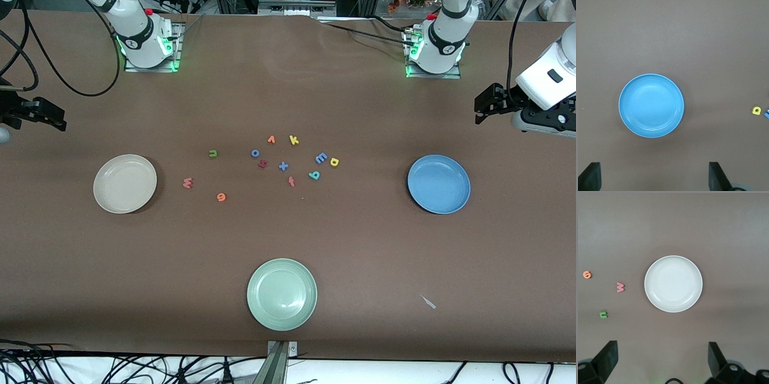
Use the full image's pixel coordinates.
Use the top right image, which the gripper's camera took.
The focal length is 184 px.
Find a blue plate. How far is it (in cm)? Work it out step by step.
Pixel: (651, 106)
Endpoints: (618, 105), (684, 105)
Size in the image = 684 - 618 = 66 px
Real size ≈ 19.8 cm
Distance = focal length · real size / size in the image = 184 · 19.8 / 66 = 55.2 cm
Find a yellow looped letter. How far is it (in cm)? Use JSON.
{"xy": [755, 110], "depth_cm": 58.1}
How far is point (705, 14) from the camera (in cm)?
53.9
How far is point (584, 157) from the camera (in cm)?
60.2
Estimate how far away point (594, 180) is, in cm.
13.7
